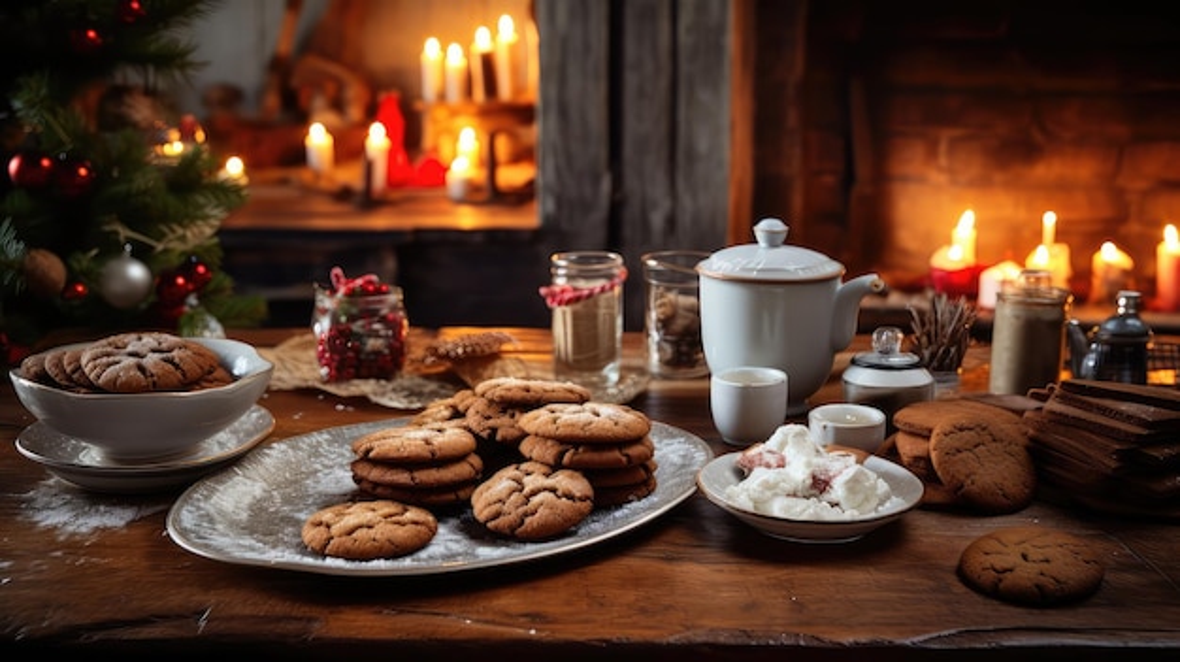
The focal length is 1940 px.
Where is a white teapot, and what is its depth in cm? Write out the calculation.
Pixel: (779, 310)
Endpoints: (696, 268), (849, 344)
Apparent span = √((849 − 696)² + (344 − 268)²) = 171 px
True span ≈ 12.7 cm
Depth = focal length × true span ÷ apparent span = 1940 × 12.7 ÷ 171 = 144.1 cm
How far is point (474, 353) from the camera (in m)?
1.585
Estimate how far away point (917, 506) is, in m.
1.236
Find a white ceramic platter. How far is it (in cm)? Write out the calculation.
Pixel: (323, 479)
Endpoints: (168, 513), (692, 491)
Apparent span = √((692 − 168)² + (513 − 491)²) = 524 px
True span ≈ 33.4 cm
Depth = focal length × true span ÷ apparent span = 1940 × 33.4 ÷ 524 = 123.7 cm
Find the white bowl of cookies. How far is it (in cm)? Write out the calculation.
Pixel: (142, 391)
Endpoints: (17, 397), (268, 383)
Apparent span = √((268 − 17)² + (397 − 383)²) = 251 px
True span ≈ 16.3 cm
Depth = focal length × true span ÷ apparent span = 1940 × 16.3 ÷ 251 = 126.0 cm
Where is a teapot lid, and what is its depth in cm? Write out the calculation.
Pixel: (770, 259)
Endpoints: (700, 263), (843, 266)
Apparent span = √((843 − 700)² + (266 − 263)²) = 143 px
True span ≈ 10.7 cm
Depth = focal length × true span ÷ apparent span = 1940 × 10.7 ÷ 143 = 145.2 cm
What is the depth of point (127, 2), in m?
1.732
